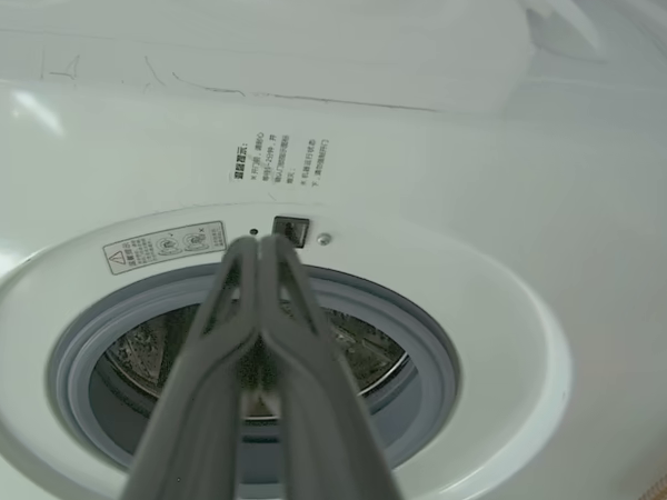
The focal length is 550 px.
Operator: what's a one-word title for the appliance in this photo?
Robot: washer
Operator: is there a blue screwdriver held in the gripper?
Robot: no, there isn't one
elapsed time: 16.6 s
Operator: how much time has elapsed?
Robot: 16.6 seconds have elapsed.
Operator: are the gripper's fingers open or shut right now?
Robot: the gripper is closed, with its fingertips together.
Operator: Report the depth value at the porthole at (69,385). (Unit: cm)
Robot: 42.6 centimetres
Operator: Compared with the point at (617,412), is the point at (514,301) closer to the camera?
Robot: Yes
